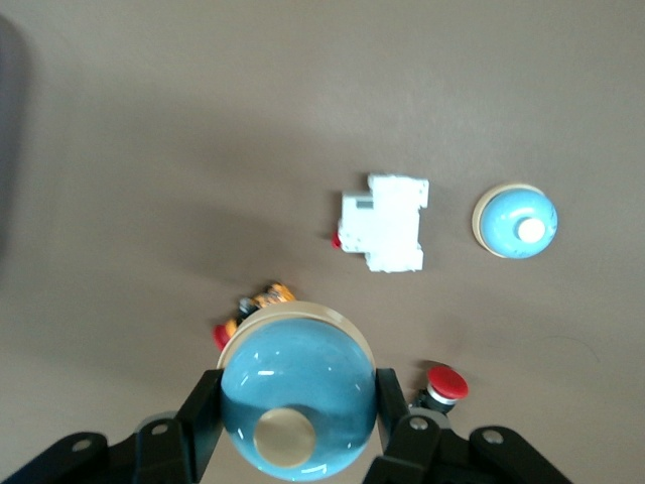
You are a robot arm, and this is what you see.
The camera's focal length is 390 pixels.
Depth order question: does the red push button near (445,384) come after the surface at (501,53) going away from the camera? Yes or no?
yes
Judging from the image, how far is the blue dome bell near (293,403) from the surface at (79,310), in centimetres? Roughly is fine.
approximately 34 centimetres
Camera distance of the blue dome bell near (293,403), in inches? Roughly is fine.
approximately 5 inches
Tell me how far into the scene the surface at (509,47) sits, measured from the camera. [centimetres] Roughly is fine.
approximately 30 centimetres
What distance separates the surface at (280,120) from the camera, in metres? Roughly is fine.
approximately 0.32 metres
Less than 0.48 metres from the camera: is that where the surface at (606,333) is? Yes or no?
yes
